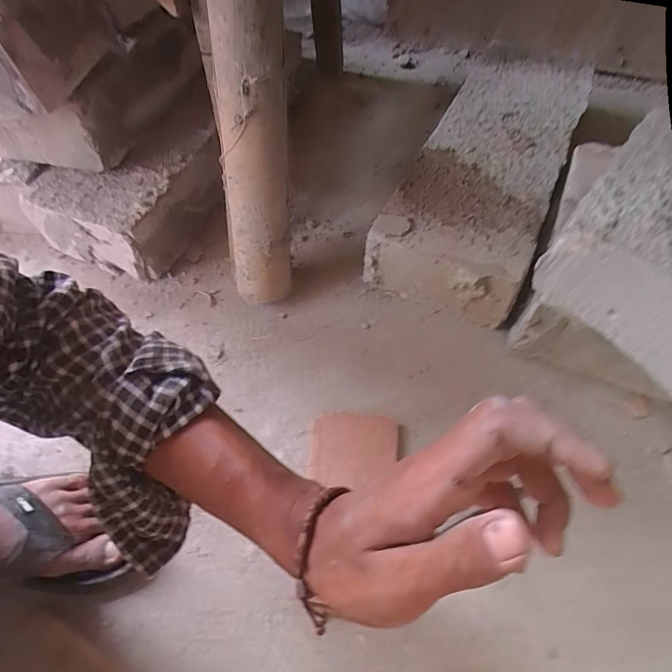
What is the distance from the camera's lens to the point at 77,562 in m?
0.431

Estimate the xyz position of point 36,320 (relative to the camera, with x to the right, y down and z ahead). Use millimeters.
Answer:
(-173, -9, 252)

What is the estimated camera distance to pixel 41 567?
0.422m

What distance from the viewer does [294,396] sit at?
1.812ft

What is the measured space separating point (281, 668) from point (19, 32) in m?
0.686

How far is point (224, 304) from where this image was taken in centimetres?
64.2

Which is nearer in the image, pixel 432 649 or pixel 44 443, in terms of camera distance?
pixel 432 649

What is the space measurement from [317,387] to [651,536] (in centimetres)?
39.7

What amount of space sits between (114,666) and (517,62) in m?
1.100

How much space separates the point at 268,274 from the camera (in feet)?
1.898

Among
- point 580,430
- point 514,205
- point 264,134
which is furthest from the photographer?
point 514,205

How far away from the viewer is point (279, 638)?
41.7cm

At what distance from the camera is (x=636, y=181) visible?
0.450 m

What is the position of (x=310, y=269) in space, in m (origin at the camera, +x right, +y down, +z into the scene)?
(-0.039, -0.101, 0.665)

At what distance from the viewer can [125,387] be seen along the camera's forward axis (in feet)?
0.825

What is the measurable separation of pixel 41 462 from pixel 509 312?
604 millimetres

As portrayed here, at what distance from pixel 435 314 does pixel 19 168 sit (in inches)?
25.92

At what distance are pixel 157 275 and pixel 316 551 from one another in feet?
1.830

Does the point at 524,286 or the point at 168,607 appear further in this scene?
the point at 524,286

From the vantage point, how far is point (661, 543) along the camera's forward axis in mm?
457

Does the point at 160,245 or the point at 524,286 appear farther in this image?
the point at 160,245

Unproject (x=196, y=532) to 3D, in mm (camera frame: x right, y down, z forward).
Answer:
(-151, 213, 474)

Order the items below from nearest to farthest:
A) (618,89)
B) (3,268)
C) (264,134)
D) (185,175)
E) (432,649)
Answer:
(3,268), (432,649), (264,134), (185,175), (618,89)
